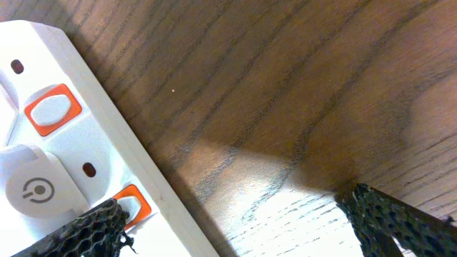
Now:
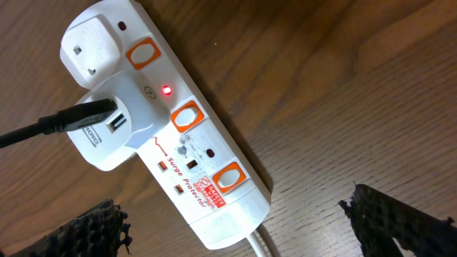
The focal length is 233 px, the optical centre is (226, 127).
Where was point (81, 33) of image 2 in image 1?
out of view
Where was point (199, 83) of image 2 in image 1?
[152, 147]
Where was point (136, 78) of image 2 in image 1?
[11, 165]
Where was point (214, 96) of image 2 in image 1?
[175, 168]
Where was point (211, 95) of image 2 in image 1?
[171, 166]
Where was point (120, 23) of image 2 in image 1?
[14, 63]
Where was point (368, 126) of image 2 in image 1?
hidden
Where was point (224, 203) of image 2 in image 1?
out of view
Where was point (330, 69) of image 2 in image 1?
[362, 134]
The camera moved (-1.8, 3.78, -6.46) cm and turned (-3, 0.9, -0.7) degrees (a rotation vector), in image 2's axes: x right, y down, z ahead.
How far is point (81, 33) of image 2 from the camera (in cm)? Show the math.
Match in image 1: out of view, so can't triangulate
Depth by eye ~ 16.0 cm
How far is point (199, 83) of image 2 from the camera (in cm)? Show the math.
Match in image 1: (152, 147)
Lens distortion: small
Corrected for the turn = (152, 147) rotated by (3, -0.9, 0.7) degrees = (148, 134)
Disparity in x = 148 - 199 = -51 px
Pixels from centre = 148 - 226 = -78 px
Depth = (focal length * move right - pixels from centre * move ahead) / disparity = (233 * (-1.8) - (-78) * (-6.46)) / (-51) = (-419.4 - 503.88) / (-51) = -923.28 / (-51) = 18.1 cm
